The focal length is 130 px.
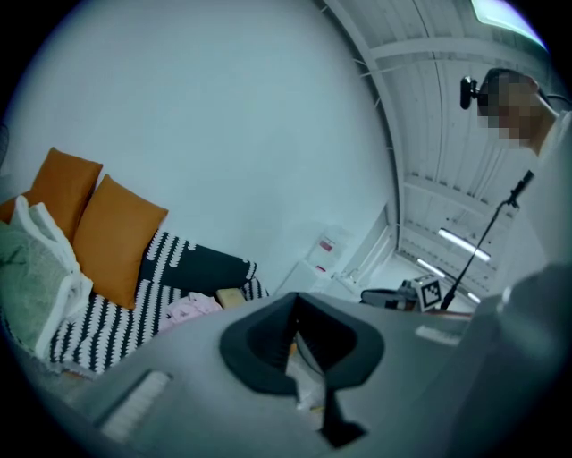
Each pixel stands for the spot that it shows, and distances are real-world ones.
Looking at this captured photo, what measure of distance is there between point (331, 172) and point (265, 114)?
34.32 inches

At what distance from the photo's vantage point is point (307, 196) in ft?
4.335

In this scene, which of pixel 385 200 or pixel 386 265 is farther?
pixel 386 265

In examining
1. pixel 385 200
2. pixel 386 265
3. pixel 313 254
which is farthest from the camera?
pixel 386 265

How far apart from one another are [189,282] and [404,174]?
3607 mm

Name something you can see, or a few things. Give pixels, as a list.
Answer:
- pink cloth [188, 309]

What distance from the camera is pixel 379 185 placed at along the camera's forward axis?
2.156 meters

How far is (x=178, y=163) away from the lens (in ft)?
2.080

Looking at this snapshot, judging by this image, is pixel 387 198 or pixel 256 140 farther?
pixel 387 198

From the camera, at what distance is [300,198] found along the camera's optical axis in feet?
4.232

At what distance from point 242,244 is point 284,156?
82.1 centimetres

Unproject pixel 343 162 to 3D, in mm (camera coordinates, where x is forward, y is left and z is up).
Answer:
(1409, -634, 766)

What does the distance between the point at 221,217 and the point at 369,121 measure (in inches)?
83.39

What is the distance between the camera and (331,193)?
150.3 cm

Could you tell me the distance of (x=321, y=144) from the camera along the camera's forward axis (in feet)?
3.756

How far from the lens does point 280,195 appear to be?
1150mm

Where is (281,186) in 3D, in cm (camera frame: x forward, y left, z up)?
(112.0, 5.8, 35.9)

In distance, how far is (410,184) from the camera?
6.725 ft
